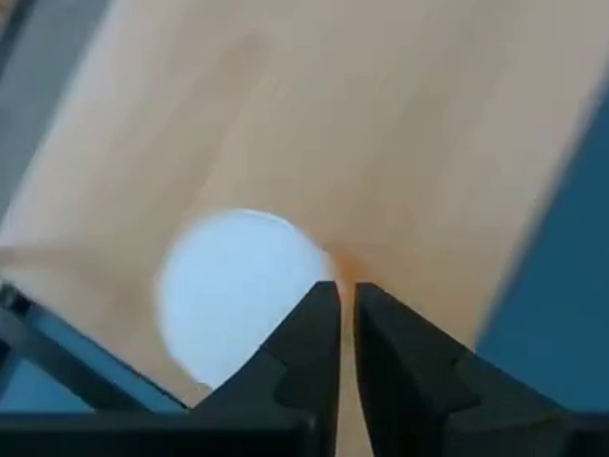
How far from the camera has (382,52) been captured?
194mm

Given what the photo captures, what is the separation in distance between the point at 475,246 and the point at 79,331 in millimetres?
161

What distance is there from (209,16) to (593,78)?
5.78 inches

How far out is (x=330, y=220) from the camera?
193 mm

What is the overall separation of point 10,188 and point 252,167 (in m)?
1.430

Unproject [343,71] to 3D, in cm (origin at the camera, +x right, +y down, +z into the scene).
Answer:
(1.5, -5.9, 19.7)

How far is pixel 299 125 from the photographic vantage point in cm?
19.9

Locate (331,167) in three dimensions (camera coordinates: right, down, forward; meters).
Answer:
(0.010, -0.023, 0.195)

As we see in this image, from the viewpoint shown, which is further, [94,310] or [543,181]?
[94,310]

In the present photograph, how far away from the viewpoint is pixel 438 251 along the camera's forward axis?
0.599 ft

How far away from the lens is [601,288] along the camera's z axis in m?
0.297

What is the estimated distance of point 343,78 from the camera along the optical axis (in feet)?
0.645

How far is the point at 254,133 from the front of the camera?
204 mm

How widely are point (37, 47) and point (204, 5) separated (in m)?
1.447

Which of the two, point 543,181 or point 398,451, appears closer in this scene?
point 398,451

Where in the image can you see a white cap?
(238, 293)

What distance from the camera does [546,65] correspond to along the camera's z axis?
0.179 meters

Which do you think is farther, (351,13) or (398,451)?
(351,13)
